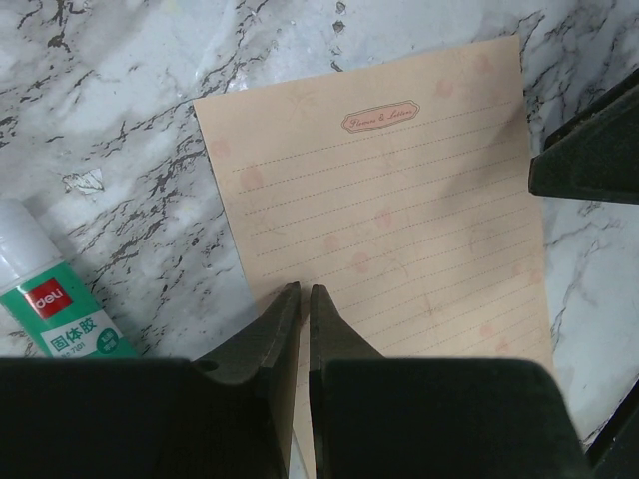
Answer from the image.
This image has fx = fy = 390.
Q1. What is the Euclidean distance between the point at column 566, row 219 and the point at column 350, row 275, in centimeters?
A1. 12.5 cm.

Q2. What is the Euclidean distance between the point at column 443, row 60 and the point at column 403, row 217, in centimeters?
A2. 7.0 cm.

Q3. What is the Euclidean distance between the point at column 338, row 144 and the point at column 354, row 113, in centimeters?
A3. 1.4 cm.

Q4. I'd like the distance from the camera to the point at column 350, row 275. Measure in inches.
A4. 6.4 in.

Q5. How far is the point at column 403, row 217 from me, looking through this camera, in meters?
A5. 0.168 m.

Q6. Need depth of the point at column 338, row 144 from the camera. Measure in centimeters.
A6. 15.5 cm.

